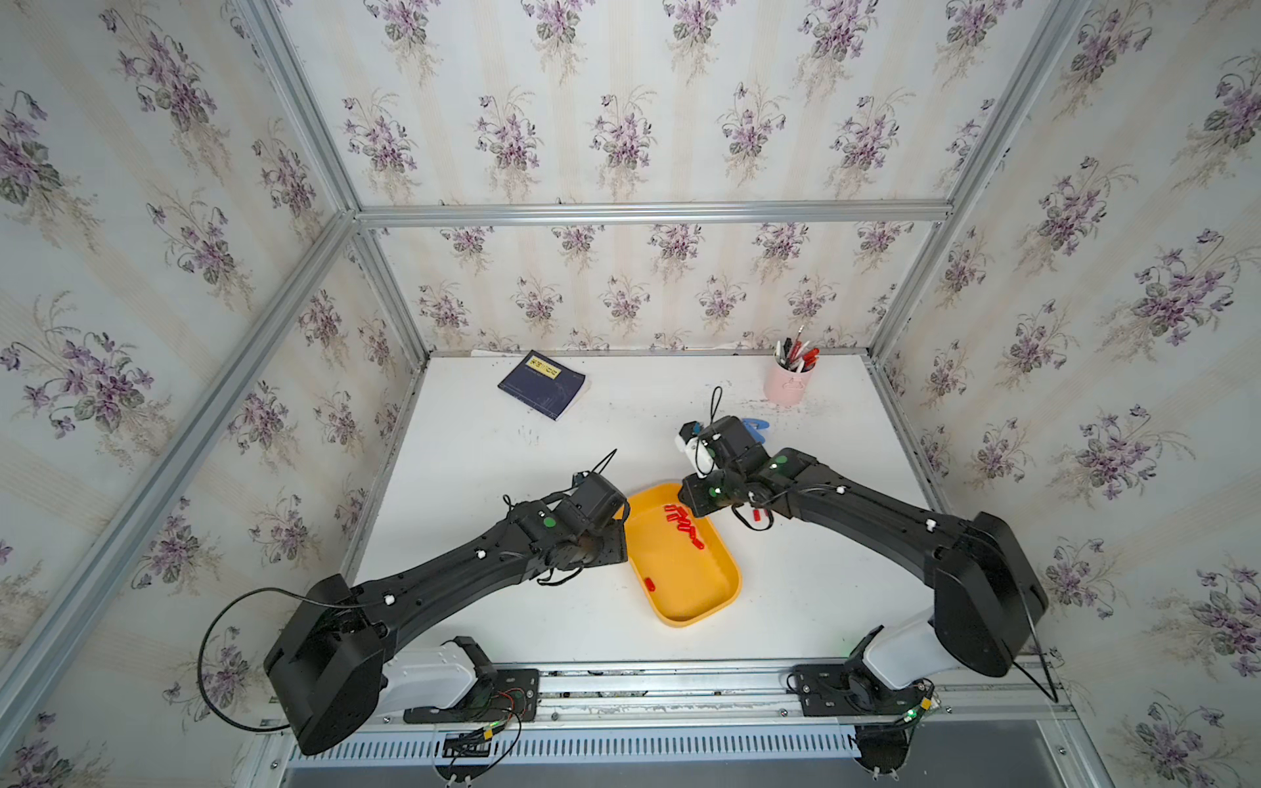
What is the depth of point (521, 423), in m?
1.10
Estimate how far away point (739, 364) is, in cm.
122.6
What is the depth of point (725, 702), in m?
0.74
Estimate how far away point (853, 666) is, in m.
0.67
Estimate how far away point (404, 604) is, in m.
0.44
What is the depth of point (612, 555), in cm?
72.3
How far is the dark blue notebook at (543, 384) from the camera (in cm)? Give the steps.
Endpoints: (530, 406), (556, 361)
Physical size ≈ 13.0 cm
Size in pixels = √((556 − 530)² + (406 − 361)²) = 52 px
Focal length ≈ 480 px
Depth = focal length × physical size ÷ size in pixels = 480 × 13.0 ÷ 52 = 120.0 cm
